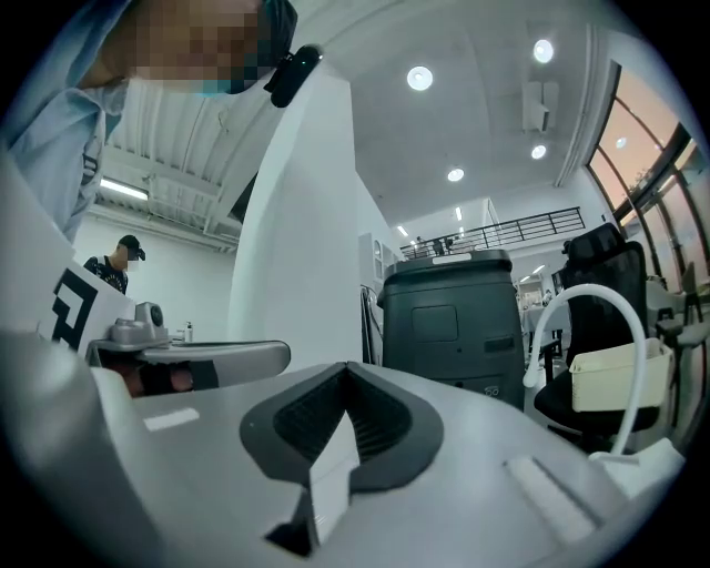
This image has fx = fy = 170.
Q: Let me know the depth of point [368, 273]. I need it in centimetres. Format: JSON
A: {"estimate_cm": 200.5}
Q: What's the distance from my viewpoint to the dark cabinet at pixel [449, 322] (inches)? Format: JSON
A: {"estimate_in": 20.1}
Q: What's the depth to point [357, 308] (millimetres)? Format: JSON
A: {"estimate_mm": 391}
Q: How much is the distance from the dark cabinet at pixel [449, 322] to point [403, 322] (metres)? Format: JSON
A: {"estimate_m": 0.161}
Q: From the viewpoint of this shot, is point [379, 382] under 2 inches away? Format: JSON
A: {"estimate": false}
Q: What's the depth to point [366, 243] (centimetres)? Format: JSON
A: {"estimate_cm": 214.2}
